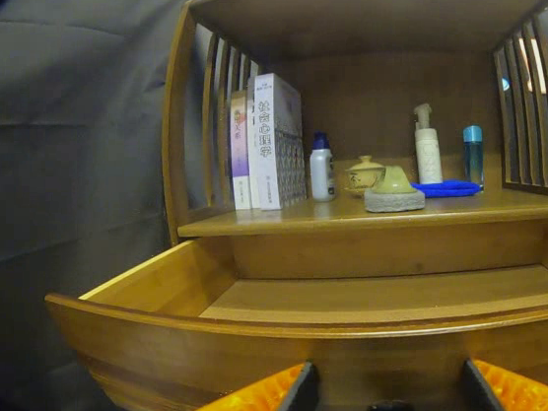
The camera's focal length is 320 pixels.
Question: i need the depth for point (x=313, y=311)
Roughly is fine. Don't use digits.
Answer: three hundred sixty-six millimetres

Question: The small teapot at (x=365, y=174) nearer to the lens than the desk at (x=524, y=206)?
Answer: no

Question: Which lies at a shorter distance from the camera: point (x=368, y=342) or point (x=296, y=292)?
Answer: point (x=368, y=342)

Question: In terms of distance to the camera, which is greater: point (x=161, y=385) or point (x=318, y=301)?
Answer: point (x=318, y=301)

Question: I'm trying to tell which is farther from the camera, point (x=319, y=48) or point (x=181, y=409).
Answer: point (x=319, y=48)

